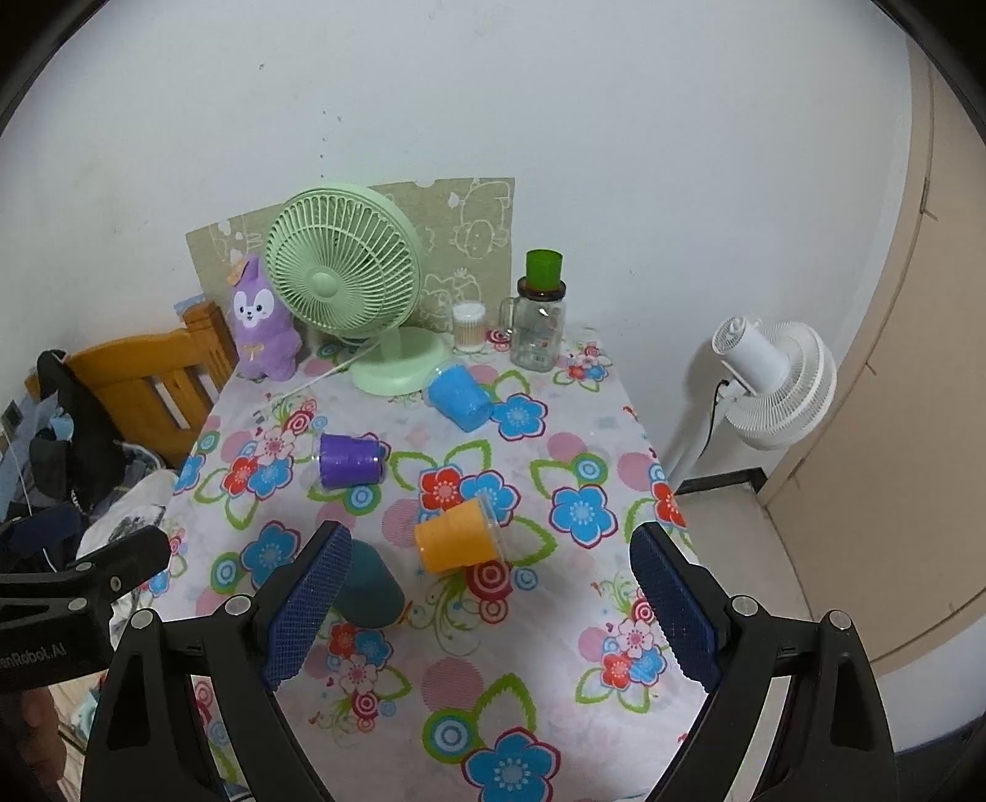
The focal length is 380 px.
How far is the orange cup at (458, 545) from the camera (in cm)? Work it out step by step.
Actual size ≈ 6.1 cm
Edge pixels: (450, 507), (464, 568)
Apparent size = sqrt((464 - 450)^2 + (568 - 507)^2) = 63 px
Depth = focal length * actual size / apparent size = 380 * 6.1 / 63 = 36.8 cm
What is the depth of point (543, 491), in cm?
44.6
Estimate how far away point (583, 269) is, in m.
0.634
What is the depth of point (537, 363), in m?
0.589
